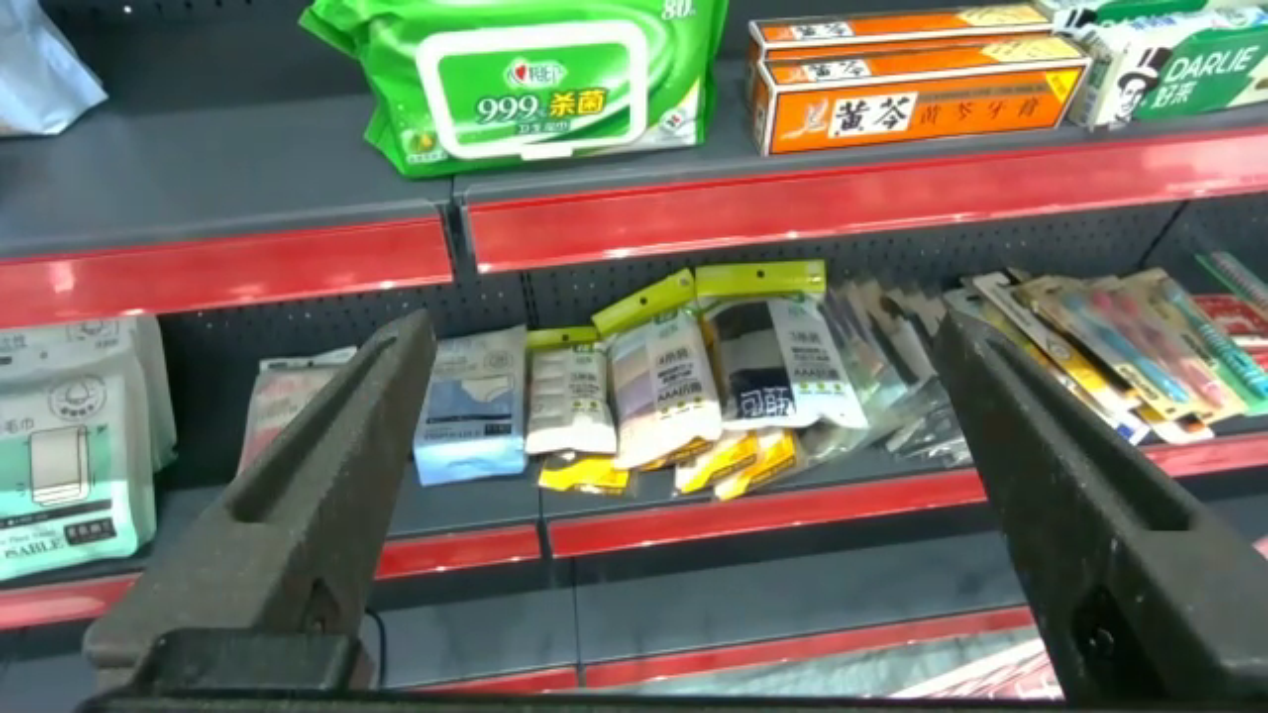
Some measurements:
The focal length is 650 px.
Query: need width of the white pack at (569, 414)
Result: approx. 8.7 cm
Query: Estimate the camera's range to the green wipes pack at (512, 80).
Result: approx. 33.2 cm
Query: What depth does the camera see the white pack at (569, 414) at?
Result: approx. 70.9 cm
